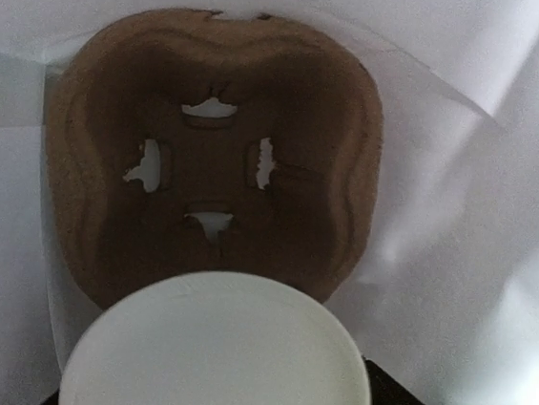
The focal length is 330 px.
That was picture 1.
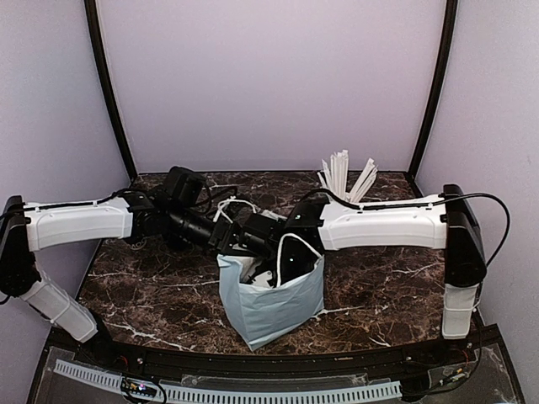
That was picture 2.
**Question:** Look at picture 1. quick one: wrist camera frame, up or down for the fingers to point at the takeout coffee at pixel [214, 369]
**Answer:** I'd say up.

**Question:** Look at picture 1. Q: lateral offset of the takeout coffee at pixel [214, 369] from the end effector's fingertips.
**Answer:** Should be 0.3 centimetres to the left.

